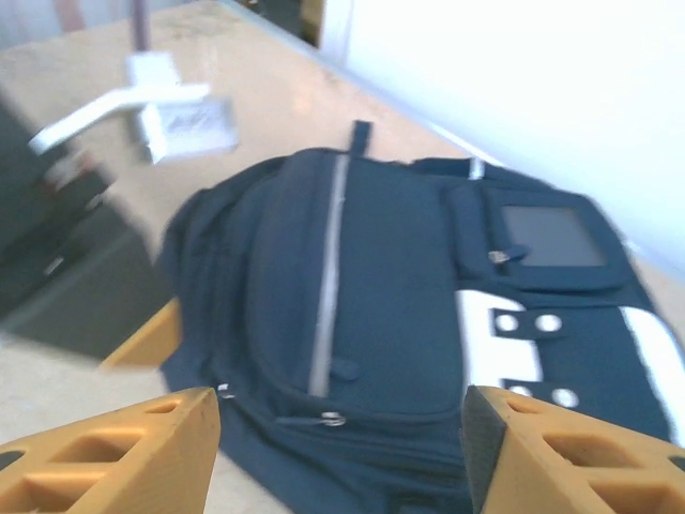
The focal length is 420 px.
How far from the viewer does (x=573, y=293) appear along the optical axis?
368mm

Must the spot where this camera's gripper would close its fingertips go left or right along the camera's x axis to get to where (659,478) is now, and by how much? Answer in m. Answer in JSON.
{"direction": "right", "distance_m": 0.044}

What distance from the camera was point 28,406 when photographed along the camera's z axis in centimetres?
31.5

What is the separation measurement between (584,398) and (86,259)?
0.330 m

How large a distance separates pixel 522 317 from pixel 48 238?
32.3cm

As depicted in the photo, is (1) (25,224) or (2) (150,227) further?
(2) (150,227)

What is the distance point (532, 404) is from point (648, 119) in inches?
22.68

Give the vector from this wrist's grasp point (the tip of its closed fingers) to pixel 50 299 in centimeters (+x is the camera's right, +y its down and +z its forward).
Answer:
(-10.2, -1.8, 5.2)

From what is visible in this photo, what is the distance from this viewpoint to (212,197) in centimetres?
36.7

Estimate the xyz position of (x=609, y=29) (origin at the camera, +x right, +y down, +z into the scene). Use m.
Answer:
(0.312, -0.260, 0.484)

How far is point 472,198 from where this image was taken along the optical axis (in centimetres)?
43.0

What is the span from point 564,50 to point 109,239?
57.9 centimetres

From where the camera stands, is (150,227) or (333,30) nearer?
(150,227)

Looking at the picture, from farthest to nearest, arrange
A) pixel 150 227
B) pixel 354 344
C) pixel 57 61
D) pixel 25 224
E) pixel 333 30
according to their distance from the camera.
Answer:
1. pixel 333 30
2. pixel 57 61
3. pixel 150 227
4. pixel 354 344
5. pixel 25 224

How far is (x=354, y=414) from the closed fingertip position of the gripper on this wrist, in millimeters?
180

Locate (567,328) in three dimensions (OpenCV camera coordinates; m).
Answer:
(0.187, 0.061, 0.344)

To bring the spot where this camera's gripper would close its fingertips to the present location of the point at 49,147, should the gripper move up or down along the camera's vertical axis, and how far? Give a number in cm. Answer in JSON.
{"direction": "up", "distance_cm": 7.2}

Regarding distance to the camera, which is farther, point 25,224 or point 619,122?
point 619,122

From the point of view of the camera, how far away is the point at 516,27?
549 mm

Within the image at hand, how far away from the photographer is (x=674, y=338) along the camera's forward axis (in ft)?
1.143

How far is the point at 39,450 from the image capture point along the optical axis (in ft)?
0.212

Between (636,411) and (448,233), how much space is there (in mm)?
195

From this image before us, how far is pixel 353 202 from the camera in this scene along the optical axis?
0.368m

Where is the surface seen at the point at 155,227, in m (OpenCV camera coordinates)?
(-0.191, -0.028, 0.436)

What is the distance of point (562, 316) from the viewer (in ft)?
1.140

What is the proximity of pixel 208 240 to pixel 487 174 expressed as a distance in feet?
1.017

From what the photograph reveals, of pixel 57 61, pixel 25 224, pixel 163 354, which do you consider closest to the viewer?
pixel 25 224
